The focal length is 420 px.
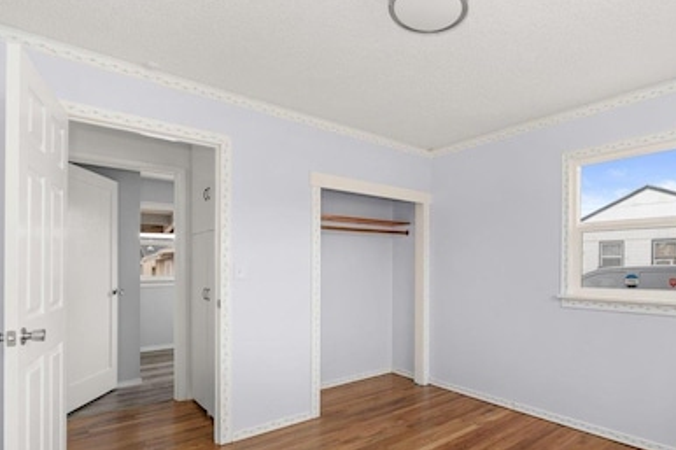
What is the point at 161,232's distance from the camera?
7.96 metres

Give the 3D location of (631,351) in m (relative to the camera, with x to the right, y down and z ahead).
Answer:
(2.07, 0.89, 2.52)

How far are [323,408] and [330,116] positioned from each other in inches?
99.7

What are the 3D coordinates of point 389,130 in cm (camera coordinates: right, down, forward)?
(53, -85, 393)

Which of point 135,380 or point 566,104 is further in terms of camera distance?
point 135,380

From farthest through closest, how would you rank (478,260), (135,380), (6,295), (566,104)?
(135,380) > (478,260) > (566,104) > (6,295)

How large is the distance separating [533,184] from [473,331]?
148 centimetres

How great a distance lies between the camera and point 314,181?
3.66 m

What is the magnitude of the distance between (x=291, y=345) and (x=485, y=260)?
189 centimetres

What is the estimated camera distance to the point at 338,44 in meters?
2.53

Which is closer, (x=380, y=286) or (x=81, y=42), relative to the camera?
(x=81, y=42)

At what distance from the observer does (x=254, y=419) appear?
3200 millimetres

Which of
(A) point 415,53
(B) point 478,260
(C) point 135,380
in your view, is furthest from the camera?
(C) point 135,380

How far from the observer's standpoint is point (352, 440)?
9.61 ft

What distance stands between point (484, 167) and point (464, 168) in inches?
9.2

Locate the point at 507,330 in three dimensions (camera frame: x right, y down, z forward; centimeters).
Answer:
(153, 95, 345)

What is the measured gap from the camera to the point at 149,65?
301 centimetres

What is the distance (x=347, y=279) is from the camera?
15.2 ft

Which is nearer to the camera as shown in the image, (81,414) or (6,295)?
(6,295)

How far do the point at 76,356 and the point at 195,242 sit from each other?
1426mm

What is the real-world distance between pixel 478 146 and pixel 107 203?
3636 millimetres

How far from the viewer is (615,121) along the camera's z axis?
2819mm

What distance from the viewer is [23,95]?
1975mm
